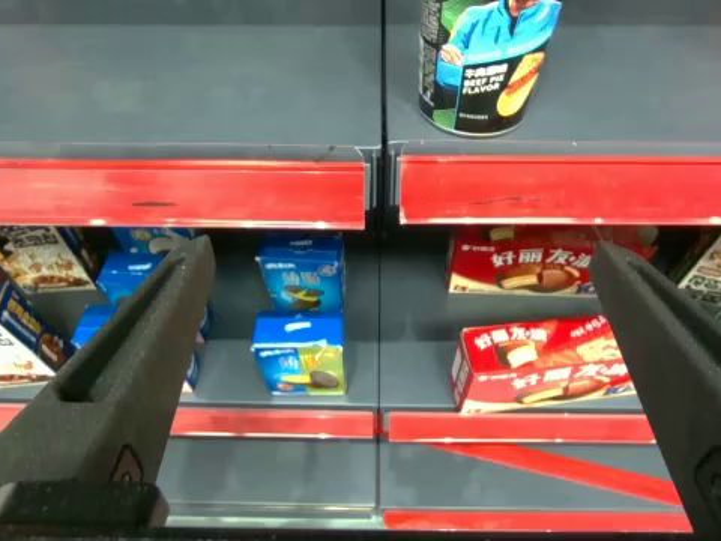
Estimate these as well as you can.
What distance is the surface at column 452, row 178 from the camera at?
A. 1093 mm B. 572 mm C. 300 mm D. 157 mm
C.
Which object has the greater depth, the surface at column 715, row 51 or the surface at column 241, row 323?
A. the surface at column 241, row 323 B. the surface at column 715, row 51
A.
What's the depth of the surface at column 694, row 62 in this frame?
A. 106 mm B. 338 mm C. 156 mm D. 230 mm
B.
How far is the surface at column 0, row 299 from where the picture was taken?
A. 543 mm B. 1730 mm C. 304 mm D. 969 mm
A.
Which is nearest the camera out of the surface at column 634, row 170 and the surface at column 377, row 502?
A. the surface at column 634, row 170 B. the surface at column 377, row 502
A.
